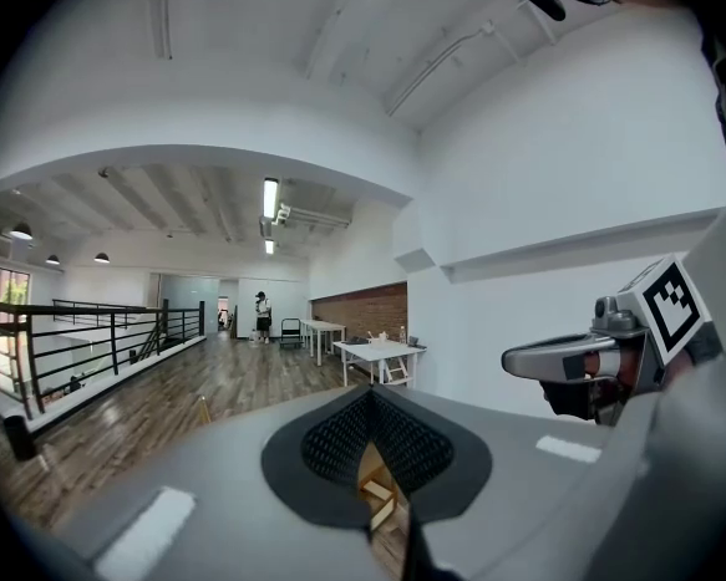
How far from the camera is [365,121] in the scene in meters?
1.44

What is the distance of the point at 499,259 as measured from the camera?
1.20 meters

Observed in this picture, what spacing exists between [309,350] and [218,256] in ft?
13.54

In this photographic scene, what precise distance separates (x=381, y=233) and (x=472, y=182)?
4.672 feet

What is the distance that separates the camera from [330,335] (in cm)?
450.4

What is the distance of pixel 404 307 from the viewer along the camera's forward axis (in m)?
2.20

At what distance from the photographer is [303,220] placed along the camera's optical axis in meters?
3.44

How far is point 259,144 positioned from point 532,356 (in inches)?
64.76

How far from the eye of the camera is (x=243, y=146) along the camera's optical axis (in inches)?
38.19

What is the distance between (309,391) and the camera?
2.30m

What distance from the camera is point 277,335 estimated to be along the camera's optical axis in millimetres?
5601

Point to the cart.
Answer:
(380, 493)

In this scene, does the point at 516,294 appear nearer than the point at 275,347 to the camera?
Yes

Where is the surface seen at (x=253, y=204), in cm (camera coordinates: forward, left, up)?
(370.4, 246.8, 193.7)

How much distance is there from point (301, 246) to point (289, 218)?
2472 millimetres

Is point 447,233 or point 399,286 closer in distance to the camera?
point 447,233

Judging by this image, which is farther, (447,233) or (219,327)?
(219,327)

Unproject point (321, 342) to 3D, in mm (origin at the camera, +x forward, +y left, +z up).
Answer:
(4952, 1127, -1425)
